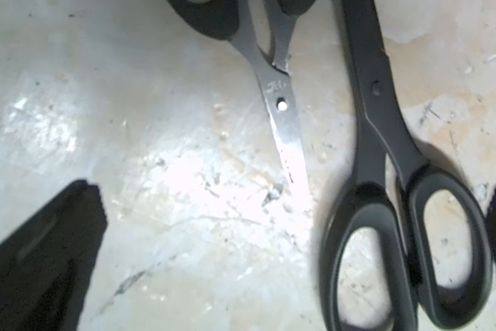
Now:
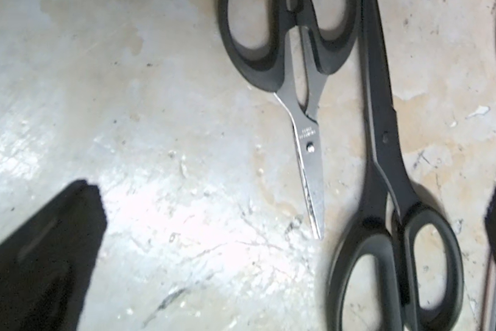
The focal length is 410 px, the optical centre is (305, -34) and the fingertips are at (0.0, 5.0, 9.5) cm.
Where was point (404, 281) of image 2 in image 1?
[413, 258]
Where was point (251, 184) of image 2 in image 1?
[215, 150]
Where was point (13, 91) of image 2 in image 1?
out of view
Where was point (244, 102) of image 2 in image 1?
[195, 55]
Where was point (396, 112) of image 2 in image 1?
[390, 59]
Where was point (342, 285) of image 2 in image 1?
[335, 264]
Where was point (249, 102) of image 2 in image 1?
[201, 54]
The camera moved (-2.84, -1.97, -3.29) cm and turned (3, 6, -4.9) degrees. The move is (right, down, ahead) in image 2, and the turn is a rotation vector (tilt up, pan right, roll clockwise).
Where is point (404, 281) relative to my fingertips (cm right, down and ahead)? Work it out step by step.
In image 1: (413, 258)
Lens distortion: small
Corrected for the turn = (413, 258) rotated by (-3, -6, 4.9) degrees = (345, 292)
Parallax in x = 345 - 404 = -59 px
Pixels from centre = 345 - 305 = 40 px
Depth = (focal length × move right - pixels from centre × move ahead) / parallax = (410 × (-2.84) - 40 × (-3.29)) / (-59) = (-1164.4 - (-131.6)) / (-59) = -1032.8 / (-59) = 17.5 cm
Right of the camera ≈ 4.2 cm
Down from the camera ≈ 12.6 cm
Offset = (right, down, depth) - fingertips = (4.2, 12.6, 17.5) - (0.0, 5.0, 9.5) = (4.2, 7.6, 8.0) cm
Would closing now pinch that exact spot? no
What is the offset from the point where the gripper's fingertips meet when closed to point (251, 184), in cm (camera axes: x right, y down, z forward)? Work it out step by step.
In image 1: (215, 150)
Lens distortion: small
Corrected for the turn = (215, 150) rotated by (-3, -6, 4.9) degrees = (148, 172)
Parallax in x = 148 - 251 = -103 px
Pixels from centre = 148 - 305 = -157 px
Depth = (focal length × move right - pixels from centre × move ahead) / parallax = (410 × (-2.84) - (-157) × (-3.29)) / (-103) = (-1164.4 - 516.53) / (-103) = -1680.93 / (-103) = 16.3 cm
Right of the camera ≈ -2.1 cm
Down from the camera ≈ 8.1 cm
Offset = (right, down, depth) - fingertips = (-2.1, 8.1, 16.3) - (0.0, 5.0, 9.5) = (-2.1, 3.1, 6.8) cm
Would closing now pinch that exact spot? no
